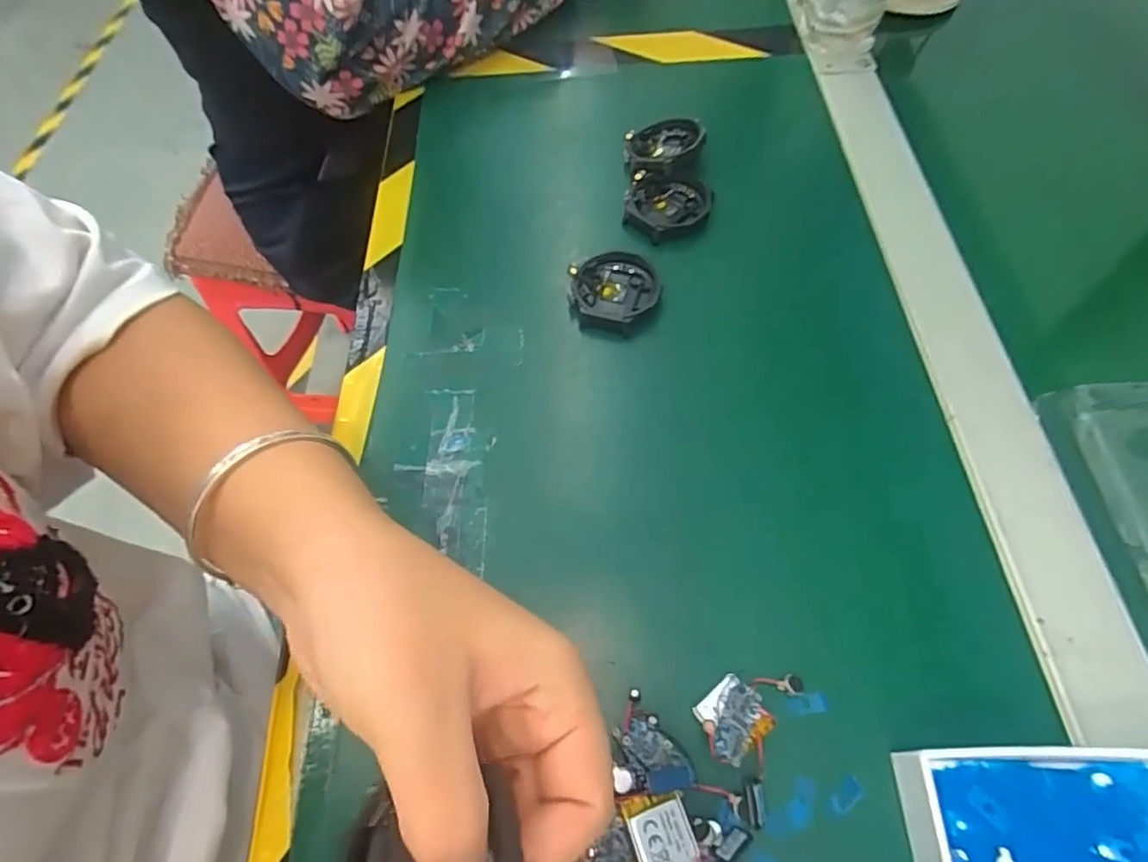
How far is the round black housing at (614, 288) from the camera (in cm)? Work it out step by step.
Endpoints: (567, 294), (661, 294)
Physical span ≈ 5.2 cm
Apparent span = 661 − 567 = 94 px
Focal length ≈ 600 px
Depth = focal length × physical span ÷ apparent span = 600 × 5.2 ÷ 94 = 33.2 cm
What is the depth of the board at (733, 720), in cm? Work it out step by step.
Endpoints: (762, 699), (709, 752)
Physical span ≈ 2.8 cm
Apparent span = √((762 − 709)² + (752 − 699)²) = 75 px
Depth = focal length × physical span ÷ apparent span = 600 × 2.8 ÷ 75 = 22.4 cm
